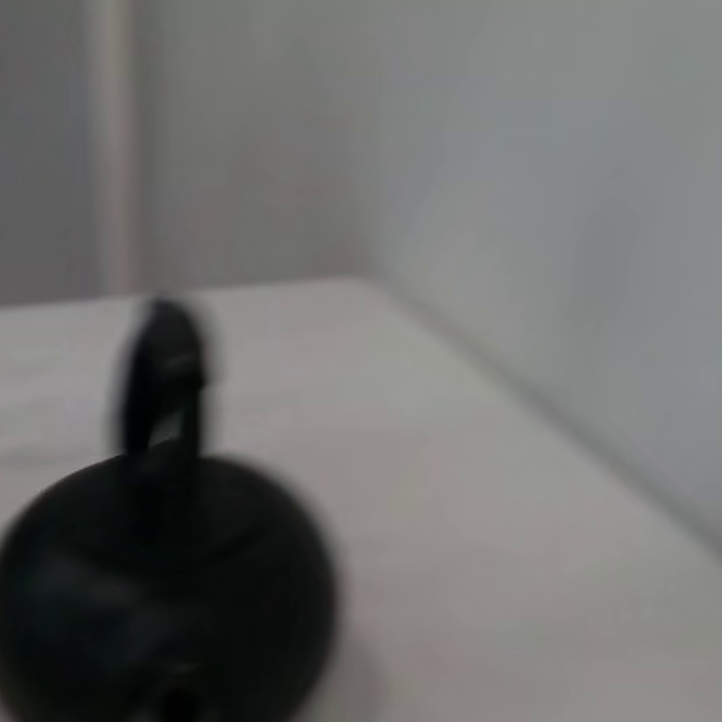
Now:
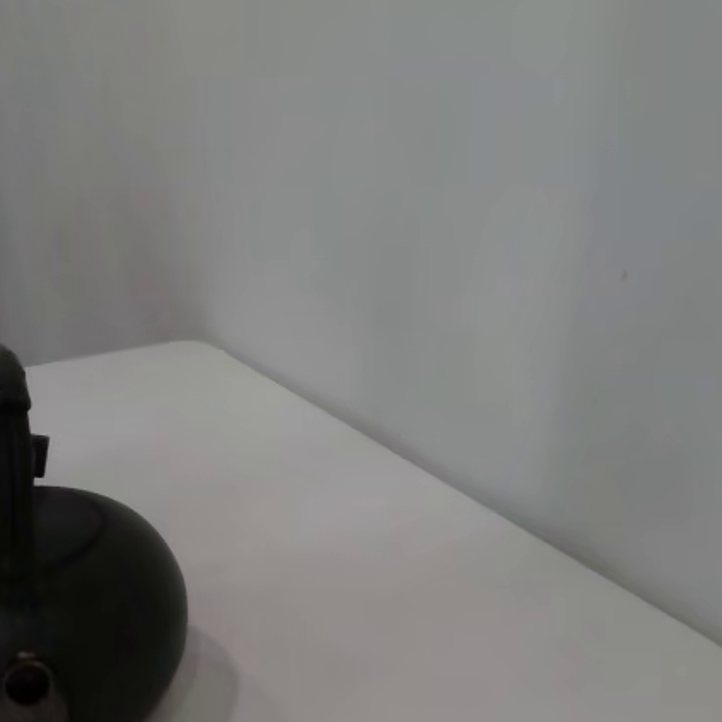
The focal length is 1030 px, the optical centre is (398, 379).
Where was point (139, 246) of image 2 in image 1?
[317, 173]
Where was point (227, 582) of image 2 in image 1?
[381, 567]
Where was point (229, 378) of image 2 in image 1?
[395, 327]
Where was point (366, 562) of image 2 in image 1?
[530, 567]
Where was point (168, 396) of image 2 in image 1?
[331, 340]
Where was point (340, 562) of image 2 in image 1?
[502, 563]
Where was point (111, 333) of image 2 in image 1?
[277, 257]
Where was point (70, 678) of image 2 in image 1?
[220, 684]
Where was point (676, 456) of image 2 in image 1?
out of view
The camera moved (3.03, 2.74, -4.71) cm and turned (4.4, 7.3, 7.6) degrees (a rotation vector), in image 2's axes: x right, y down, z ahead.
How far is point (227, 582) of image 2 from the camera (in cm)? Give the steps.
Match in image 1: (381, 567)
Lens distortion: small
Corrected for the turn = (381, 567) rotated by (-4.4, -7.3, -7.6) degrees = (279, 661)
Parallax in y = 661 - 582 = 79 px
Pixels from centre = 661 - 379 = 282 px
Depth = (focal length * move down - pixels from centre * move ahead) / parallax = (1030 * 2.74 - 282 * (-4.71)) / 79 = (2822.2 - (-1328.22)) / 79 = 4150.42 / 79 = 52.5 cm
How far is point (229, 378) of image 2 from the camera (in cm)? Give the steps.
Match in image 1: (395, 327)
Lens distortion: small
Corrected for the turn = (395, 327) rotated by (-4.4, -7.3, -7.6) degrees = (262, 416)
Parallax in y = 416 - 378 = 38 px
Pixels from centre = 416 - 379 = 37 px
Depth = (focal length * move down - pixels from centre * move ahead) / parallax = (1030 * 2.74 - 37 * (-4.71)) / 38 = (2822.2 - (-174.27)) / 38 = 2996.47 / 38 = 78.9 cm
